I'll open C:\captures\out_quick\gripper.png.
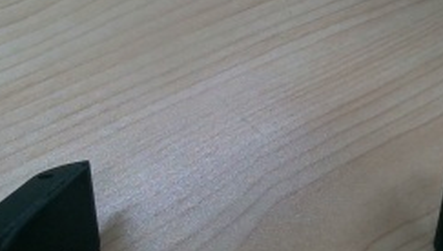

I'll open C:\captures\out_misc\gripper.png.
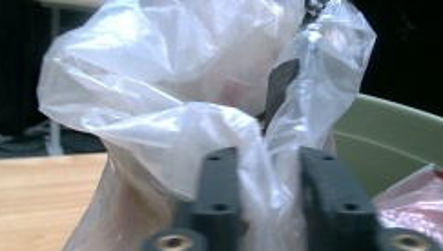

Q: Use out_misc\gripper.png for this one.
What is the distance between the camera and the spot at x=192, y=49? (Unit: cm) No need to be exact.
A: The spot at x=192, y=49 lies at roughly 18 centimeters from the camera.
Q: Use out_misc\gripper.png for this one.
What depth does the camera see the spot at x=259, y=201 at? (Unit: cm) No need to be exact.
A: Seen from the camera, the spot at x=259, y=201 lies at a depth of 10 centimeters.
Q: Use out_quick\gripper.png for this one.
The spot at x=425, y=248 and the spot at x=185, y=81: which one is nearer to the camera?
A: From the camera's viewpoint, the closer of the spot at x=425, y=248 and the spot at x=185, y=81 is the spot at x=425, y=248.
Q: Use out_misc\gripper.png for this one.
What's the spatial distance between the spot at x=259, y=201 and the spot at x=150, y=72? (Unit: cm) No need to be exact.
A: The estimated distance from the spot at x=150, y=72 to the spot at x=259, y=201 is 9 centimeters.
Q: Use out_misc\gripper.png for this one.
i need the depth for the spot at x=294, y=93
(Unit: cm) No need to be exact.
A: The spot at x=294, y=93 lies at roughly 15 centimeters from the camera.
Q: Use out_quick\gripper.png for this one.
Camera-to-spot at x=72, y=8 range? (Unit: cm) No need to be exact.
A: Looking through the camera, the spot at x=72, y=8 is about 14 centimeters away.
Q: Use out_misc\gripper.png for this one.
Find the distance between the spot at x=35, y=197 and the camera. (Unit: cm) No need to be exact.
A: The spot at x=35, y=197 has a depth from the camera of 44 centimeters.
